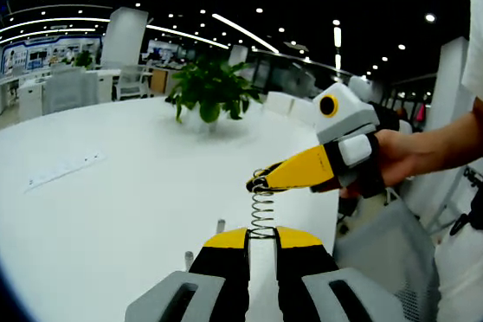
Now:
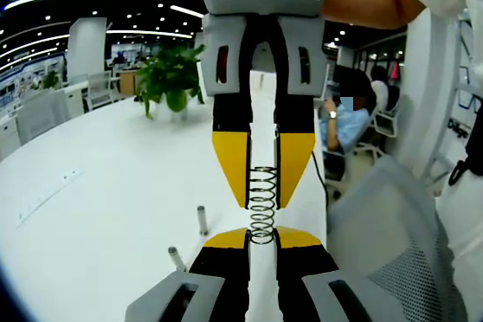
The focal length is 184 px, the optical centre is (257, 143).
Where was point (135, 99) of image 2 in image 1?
[166, 100]
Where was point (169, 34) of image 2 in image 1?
[207, 41]
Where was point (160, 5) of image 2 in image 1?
[202, 11]
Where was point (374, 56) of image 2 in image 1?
[402, 95]
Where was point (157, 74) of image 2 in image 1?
[194, 83]
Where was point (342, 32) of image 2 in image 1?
[375, 66]
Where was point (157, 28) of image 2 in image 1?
[196, 33]
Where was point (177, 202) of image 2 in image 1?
[196, 210]
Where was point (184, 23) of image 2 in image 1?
[223, 33]
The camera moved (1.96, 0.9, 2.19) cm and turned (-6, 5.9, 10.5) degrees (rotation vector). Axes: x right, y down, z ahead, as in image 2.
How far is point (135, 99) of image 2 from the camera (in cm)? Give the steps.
In image 1: (166, 100)
Lens distortion: too large to triangulate
Estimated depth ≈ 93.6 cm
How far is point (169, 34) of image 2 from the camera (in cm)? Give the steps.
In image 1: (207, 41)
Lens distortion: too large to triangulate
Estimated depth ≈ 489.6 cm
